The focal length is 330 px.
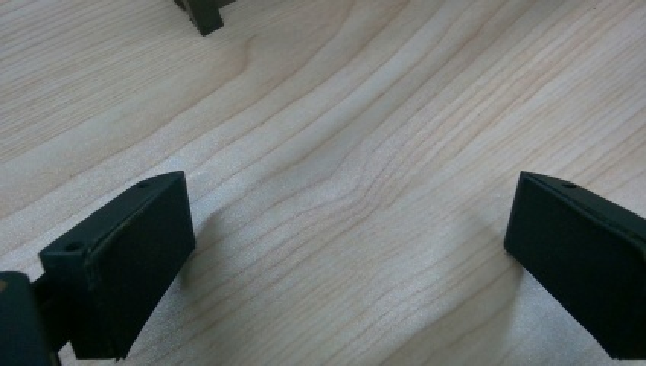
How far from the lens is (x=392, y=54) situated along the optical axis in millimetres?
129

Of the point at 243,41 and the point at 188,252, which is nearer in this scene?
the point at 188,252

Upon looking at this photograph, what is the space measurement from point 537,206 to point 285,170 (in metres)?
0.07

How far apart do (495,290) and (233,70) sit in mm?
115

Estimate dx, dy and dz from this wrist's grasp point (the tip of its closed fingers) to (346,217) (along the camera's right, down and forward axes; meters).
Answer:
(-0.002, 0.003, -0.012)

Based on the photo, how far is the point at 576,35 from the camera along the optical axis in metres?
0.13

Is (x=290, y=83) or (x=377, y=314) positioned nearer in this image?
(x=377, y=314)

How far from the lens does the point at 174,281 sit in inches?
3.39

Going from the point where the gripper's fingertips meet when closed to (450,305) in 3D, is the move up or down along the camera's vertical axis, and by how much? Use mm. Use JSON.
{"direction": "down", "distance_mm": 27}

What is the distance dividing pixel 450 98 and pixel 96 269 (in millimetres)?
117

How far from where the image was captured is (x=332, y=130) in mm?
114

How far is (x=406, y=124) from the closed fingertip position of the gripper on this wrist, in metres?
0.03

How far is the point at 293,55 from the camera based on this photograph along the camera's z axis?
5.03 inches

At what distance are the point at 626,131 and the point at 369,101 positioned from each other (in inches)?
3.59

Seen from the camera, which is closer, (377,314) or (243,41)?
(377,314)

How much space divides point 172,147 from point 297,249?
0.06 m

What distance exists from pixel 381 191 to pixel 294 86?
50 millimetres

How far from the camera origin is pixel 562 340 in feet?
0.27

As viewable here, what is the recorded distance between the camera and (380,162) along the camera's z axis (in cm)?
11.0

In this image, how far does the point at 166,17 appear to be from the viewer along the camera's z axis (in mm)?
138

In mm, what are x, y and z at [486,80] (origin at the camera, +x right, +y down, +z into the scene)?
(62, -39, 124)

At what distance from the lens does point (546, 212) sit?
2.90 inches

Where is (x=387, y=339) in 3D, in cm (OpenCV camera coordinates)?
(1.7, 4.1, 8.8)

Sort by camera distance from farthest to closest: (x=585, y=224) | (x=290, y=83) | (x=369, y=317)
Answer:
(x=290, y=83)
(x=369, y=317)
(x=585, y=224)

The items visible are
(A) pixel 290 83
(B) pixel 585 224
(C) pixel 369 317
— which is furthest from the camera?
(A) pixel 290 83

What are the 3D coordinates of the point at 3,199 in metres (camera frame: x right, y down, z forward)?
(-0.099, 0.005, 0.102)

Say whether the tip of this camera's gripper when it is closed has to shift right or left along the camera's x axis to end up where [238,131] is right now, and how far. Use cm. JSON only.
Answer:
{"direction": "left", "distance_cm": 3.8}
